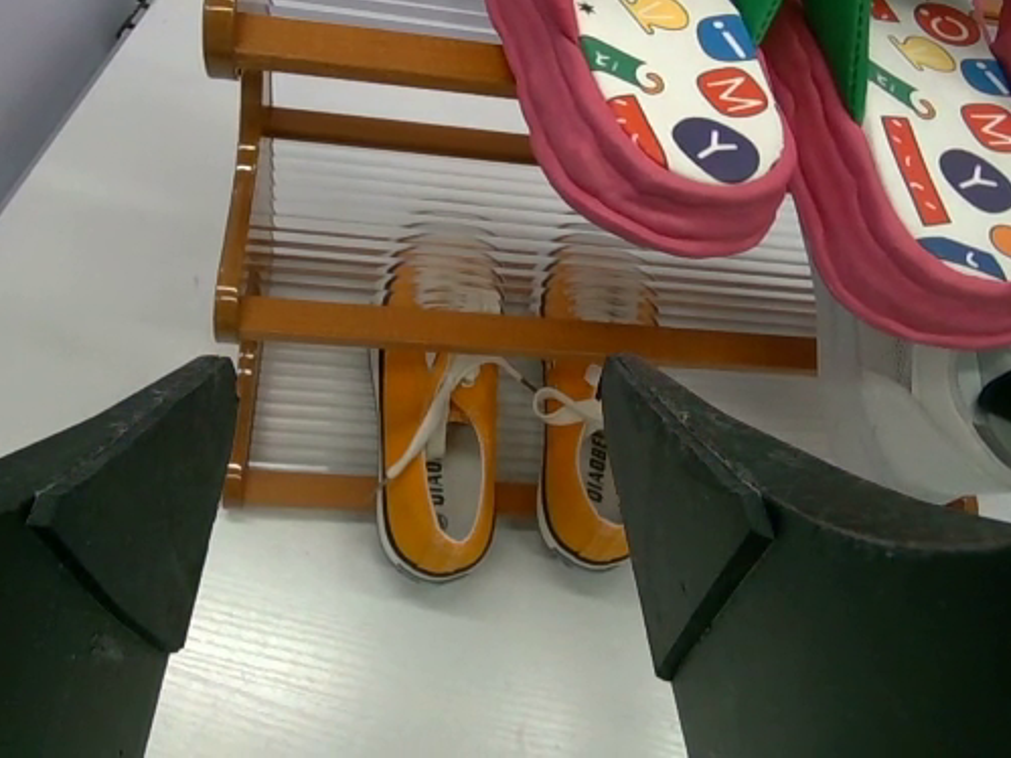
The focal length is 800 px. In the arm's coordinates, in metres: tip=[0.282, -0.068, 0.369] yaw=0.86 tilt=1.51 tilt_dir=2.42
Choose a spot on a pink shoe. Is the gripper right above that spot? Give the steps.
Pink shoe: pixel (661, 138)
Going straight down, the gripper lands at: (322, 683)
Gap right in the picture ≈ 0.076 m
Gap up in the picture ≈ 0.101 m
Picture right, in the arm's axes = (cos(yaw), sin(yaw)) = (cos(0.86), sin(0.86)) = (0.652, 0.758)
Picture up, in the arm's axes = (-sin(yaw), cos(yaw)) = (-0.758, 0.652)
Move = gap right × picture right + gap up × picture up = 0.076 × (0.652, 0.758) + 0.101 × (-0.758, 0.652) = (-0.027, 0.123) m
New position = tip + move = (0.282, -0.068) + (-0.027, 0.123) = (0.255, 0.055) m
Length of the move = √((-0.027)² + 0.123²) = 0.126 m
Lined up (within 0.02 m)? 0.126 ≥ 0.02, so no
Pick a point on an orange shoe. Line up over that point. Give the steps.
Orange shoe: pixel (594, 282)
Going straight down, the gripper lands at: (322, 683)
Gap right in the picture ≈ 0.159 m
Gap up in the picture ≈ 0.238 m
Picture right, in the arm's axes = (cos(yaw), sin(yaw)) = (cos(0.86), sin(0.86)) = (0.652, 0.758)
Picture up, in the arm's axes = (-sin(yaw), cos(yaw)) = (-0.758, 0.652)
Move = gap right × picture right + gap up × picture up = 0.159 × (0.652, 0.758) + 0.238 × (-0.758, 0.652) = (-0.077, 0.276) m
New position = tip + move = (0.282, -0.068) + (-0.077, 0.276) = (0.205, 0.208) m
Length of the move = √((-0.077)² + 0.276²) = 0.287 m
Already lined up (within 0.02 m)? 0.287 ≥ 0.02, so no
